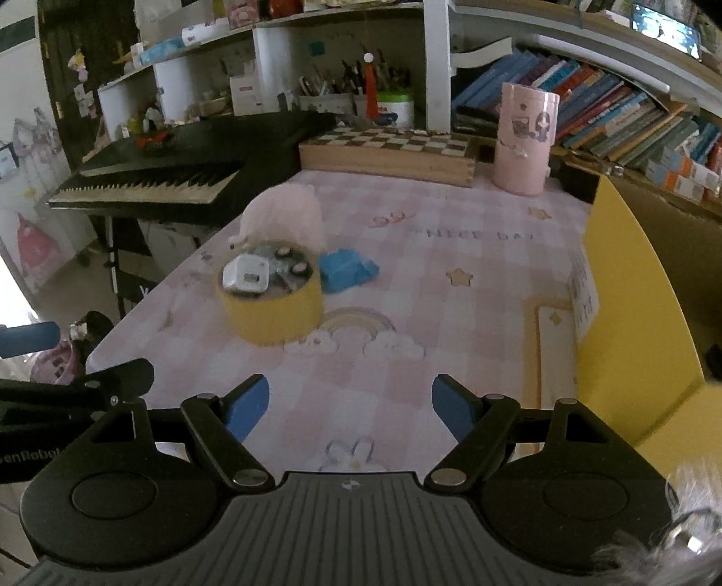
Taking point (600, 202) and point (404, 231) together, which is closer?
point (600, 202)

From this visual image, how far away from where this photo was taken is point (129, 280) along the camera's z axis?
1.027 metres

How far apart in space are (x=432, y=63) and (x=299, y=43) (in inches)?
18.84

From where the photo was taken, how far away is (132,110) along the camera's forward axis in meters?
0.977

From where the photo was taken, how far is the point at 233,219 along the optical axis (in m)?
0.426

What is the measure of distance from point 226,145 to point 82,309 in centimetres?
158.4

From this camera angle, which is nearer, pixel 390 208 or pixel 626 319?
pixel 626 319

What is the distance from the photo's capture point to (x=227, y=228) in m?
0.410

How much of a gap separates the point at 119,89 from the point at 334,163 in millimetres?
1101

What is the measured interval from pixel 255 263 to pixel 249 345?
0.065 meters

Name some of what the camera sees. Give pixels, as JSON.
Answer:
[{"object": "upright board", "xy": [641, 306]}]

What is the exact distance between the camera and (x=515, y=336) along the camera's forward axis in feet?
0.796

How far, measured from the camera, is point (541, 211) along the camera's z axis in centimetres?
39.7

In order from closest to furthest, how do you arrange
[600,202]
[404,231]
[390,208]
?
[600,202], [404,231], [390,208]

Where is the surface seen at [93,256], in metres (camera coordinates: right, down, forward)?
(-1.833, -0.308, 1.912)

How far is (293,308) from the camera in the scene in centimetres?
24.3

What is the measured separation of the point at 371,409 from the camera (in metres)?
0.209

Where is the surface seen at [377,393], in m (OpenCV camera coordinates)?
(0.020, 0.062, 0.218)
